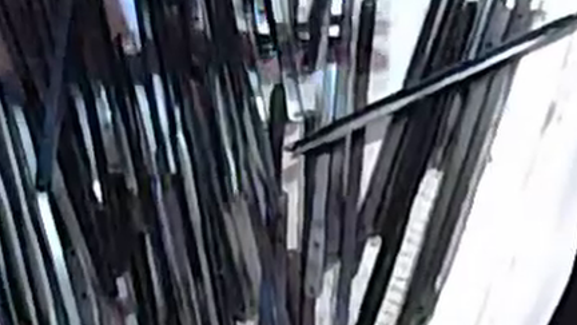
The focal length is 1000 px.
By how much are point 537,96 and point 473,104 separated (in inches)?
0.64

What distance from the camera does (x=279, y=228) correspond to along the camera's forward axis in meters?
0.25

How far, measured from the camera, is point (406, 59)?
0.27 metres

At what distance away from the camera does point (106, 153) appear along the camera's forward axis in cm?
25.4

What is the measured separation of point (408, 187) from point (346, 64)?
0.120ft

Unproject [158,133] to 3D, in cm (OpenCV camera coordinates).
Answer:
(-3.4, -0.8, 25.8)

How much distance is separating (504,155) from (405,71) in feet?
0.11

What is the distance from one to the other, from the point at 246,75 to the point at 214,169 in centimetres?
2.9

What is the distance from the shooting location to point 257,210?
0.832 ft

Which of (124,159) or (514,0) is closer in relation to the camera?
(124,159)

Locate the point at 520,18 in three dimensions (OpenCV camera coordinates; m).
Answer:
(0.062, -0.039, 0.277)

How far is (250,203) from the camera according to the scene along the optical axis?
0.25m

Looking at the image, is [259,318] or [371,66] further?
[371,66]

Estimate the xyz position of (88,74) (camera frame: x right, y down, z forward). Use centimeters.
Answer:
(-5.3, -2.3, 26.2)

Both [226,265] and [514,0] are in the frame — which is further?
[514,0]

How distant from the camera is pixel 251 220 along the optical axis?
25.2 cm

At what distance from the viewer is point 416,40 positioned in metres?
0.27

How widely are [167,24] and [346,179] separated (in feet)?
0.21

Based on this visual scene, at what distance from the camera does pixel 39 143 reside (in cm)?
25.3

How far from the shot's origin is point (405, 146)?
10.36 inches

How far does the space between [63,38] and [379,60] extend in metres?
0.09
